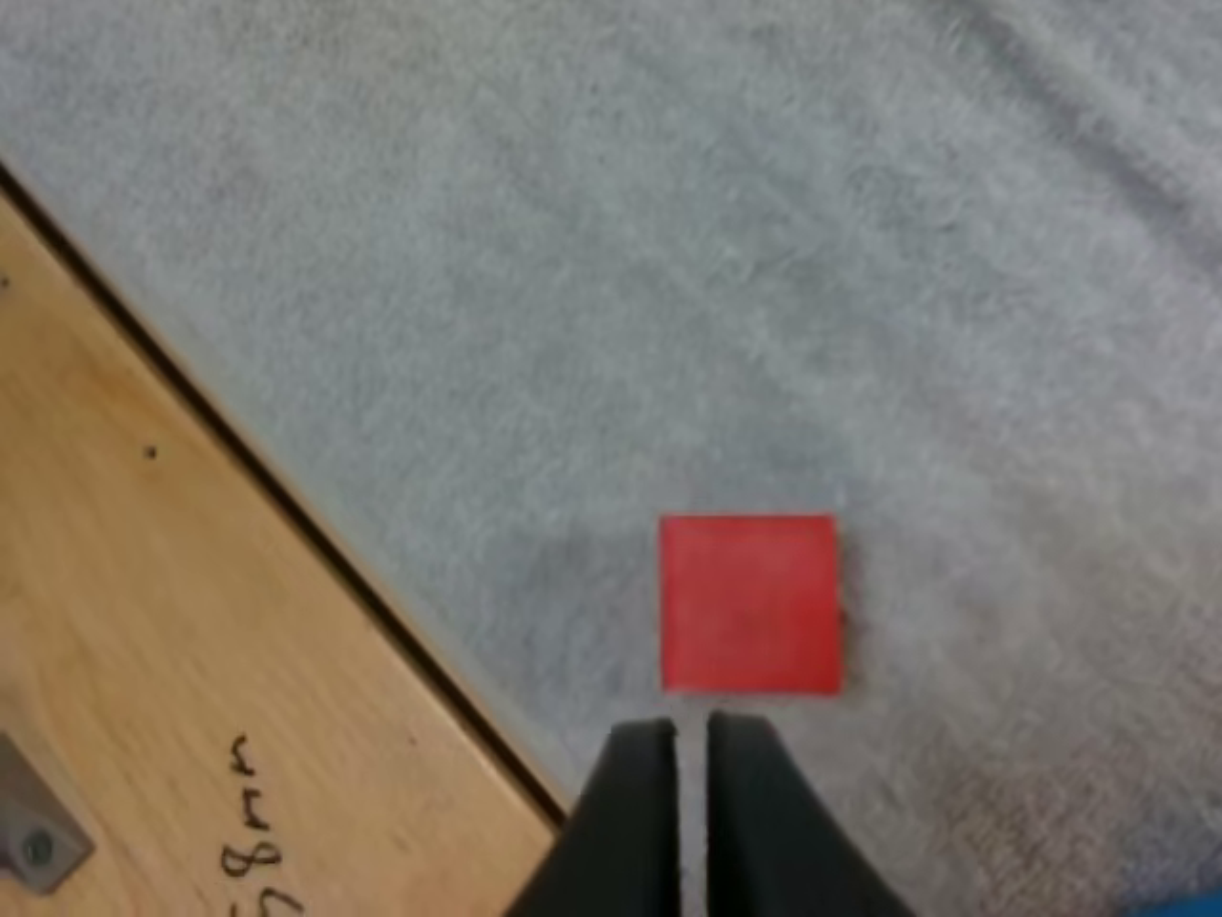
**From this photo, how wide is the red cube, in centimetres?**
I'd say 3.9 cm.

